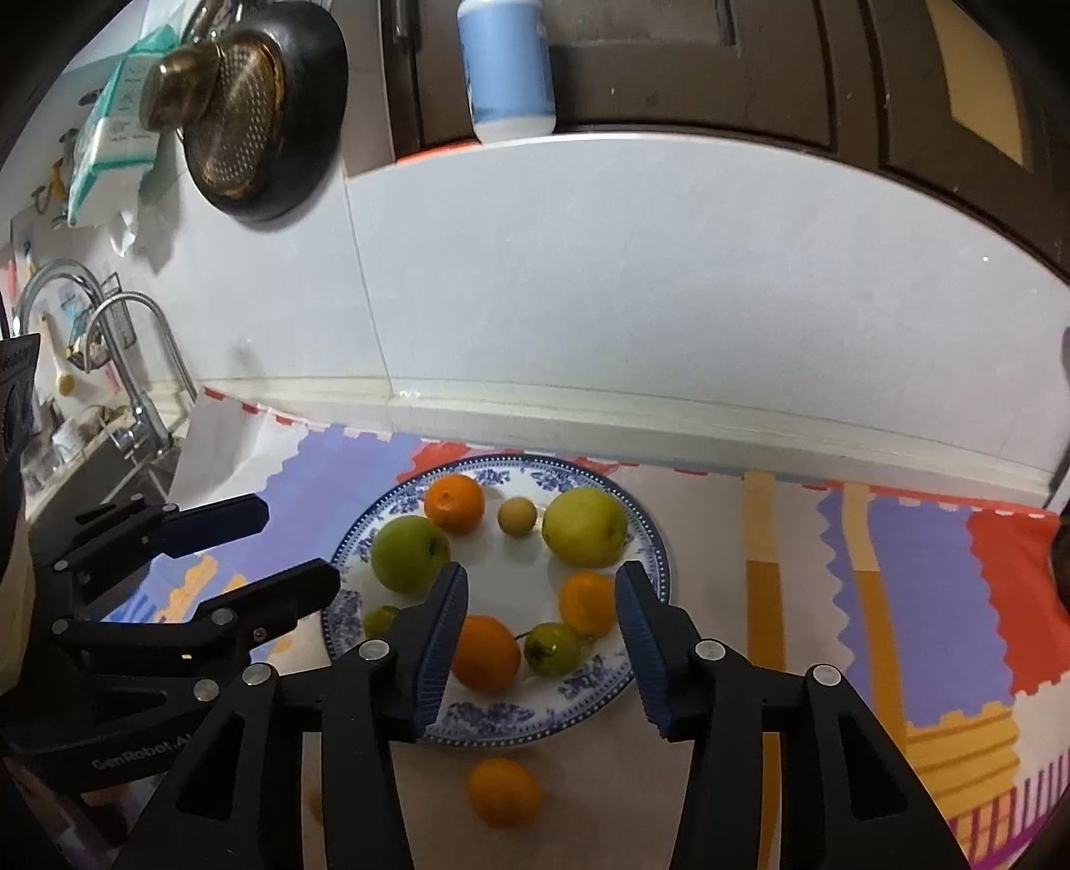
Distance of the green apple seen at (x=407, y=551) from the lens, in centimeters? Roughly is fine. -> Around 22cm.
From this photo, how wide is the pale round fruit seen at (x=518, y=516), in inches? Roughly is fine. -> Approximately 1in.
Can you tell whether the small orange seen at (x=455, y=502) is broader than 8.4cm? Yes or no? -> No
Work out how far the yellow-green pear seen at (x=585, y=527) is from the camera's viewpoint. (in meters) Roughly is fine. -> The yellow-green pear seen at (x=585, y=527) sits about 0.22m away.
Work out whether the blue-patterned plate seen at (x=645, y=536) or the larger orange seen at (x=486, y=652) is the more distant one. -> The blue-patterned plate is more distant.
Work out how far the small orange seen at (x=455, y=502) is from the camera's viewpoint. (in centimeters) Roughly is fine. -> The depth is 26cm.
